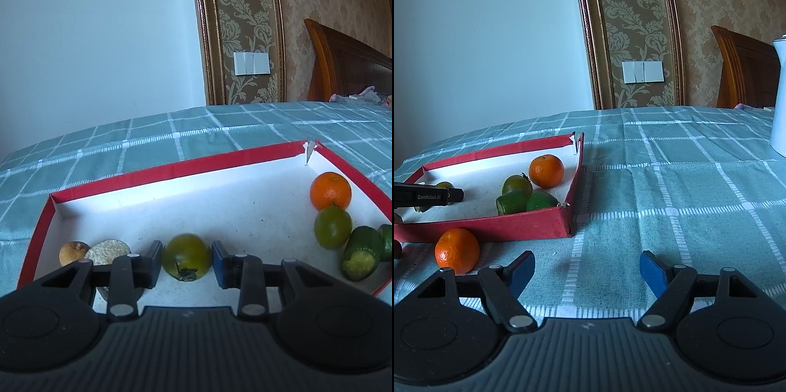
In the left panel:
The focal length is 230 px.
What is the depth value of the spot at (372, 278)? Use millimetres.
131
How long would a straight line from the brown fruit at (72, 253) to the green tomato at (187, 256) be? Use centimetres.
8.9
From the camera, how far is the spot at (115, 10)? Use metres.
0.504
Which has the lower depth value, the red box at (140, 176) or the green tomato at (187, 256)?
green tomato
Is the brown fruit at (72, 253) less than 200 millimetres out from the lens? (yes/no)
yes
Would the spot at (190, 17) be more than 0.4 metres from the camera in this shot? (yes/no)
yes
